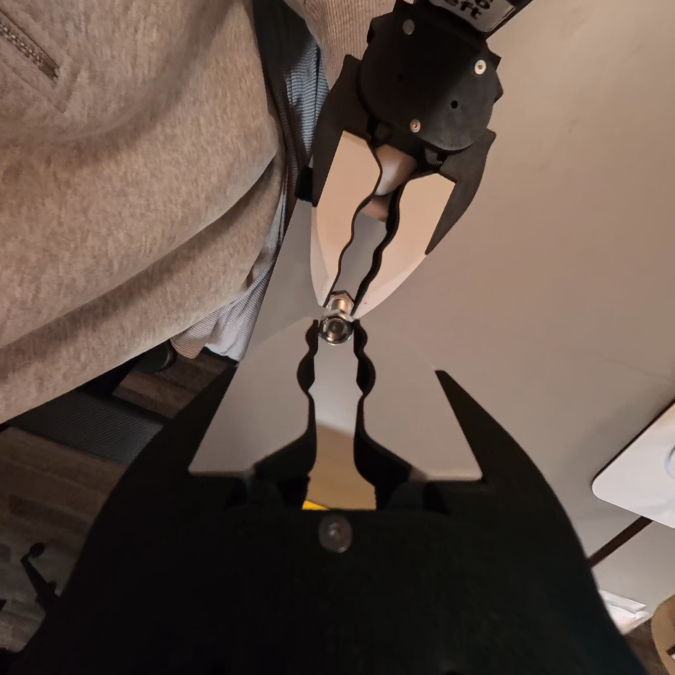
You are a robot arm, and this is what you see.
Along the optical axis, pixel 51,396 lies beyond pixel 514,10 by 54 mm.
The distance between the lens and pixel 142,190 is 176 mm.
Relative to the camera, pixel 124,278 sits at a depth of 171 mm.
